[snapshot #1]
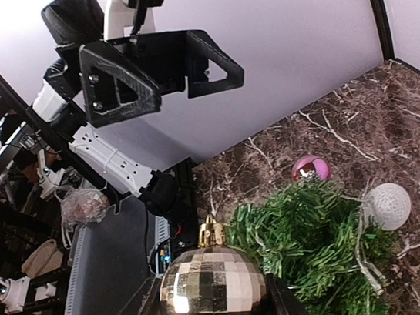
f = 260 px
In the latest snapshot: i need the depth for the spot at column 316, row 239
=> 21.4 centimeters
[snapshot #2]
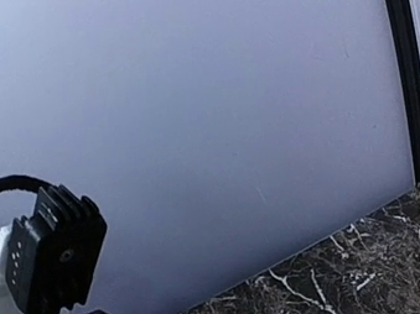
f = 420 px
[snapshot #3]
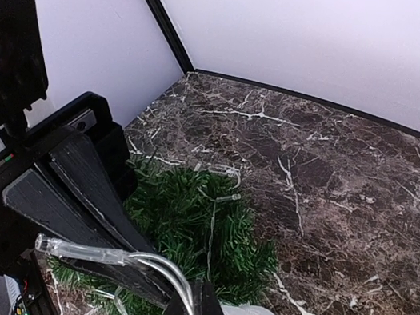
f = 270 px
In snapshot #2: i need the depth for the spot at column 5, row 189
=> 16.7 centimeters
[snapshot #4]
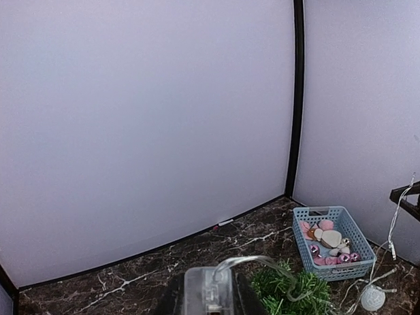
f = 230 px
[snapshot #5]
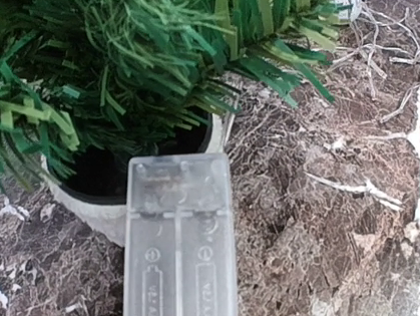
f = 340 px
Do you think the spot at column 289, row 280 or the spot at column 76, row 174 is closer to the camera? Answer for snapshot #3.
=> the spot at column 76, row 174
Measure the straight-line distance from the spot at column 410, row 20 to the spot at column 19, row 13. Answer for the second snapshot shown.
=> 59.8 centimeters
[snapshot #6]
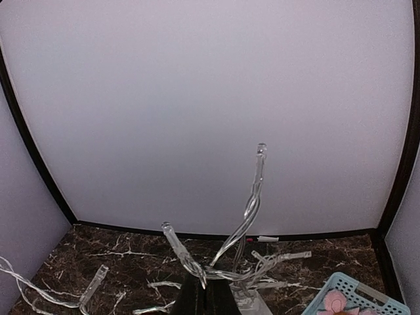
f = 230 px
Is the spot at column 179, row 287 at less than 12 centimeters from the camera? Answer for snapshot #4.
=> yes
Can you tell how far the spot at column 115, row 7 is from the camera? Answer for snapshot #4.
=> 46.8 centimeters
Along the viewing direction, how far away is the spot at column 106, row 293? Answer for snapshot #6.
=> 53.1 centimeters
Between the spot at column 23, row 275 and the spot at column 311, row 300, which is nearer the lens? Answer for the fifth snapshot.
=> the spot at column 311, row 300
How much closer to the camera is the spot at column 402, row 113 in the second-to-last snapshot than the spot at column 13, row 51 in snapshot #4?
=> 10.5 centimeters
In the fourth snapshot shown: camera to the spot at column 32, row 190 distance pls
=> 47.8 centimeters
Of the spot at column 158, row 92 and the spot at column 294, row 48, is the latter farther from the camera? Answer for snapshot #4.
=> yes
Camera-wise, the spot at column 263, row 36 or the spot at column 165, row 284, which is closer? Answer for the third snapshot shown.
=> the spot at column 165, row 284
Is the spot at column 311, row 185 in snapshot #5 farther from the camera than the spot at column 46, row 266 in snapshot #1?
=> no
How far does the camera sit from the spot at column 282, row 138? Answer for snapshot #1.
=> 66.1 centimeters
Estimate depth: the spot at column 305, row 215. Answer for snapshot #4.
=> 78.3 centimeters
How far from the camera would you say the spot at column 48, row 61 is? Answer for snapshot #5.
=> 10.5 centimeters
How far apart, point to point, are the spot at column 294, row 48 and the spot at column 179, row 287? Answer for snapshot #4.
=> 98.7 centimeters
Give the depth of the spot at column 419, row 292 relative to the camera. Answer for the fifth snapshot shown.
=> 16.8 centimeters
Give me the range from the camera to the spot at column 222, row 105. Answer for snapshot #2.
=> 61.3 centimeters
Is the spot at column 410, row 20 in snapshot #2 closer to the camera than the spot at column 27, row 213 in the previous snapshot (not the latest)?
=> no
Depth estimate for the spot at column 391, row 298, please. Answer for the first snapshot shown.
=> 29.7 centimeters
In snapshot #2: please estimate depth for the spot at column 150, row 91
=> 57.6 centimeters
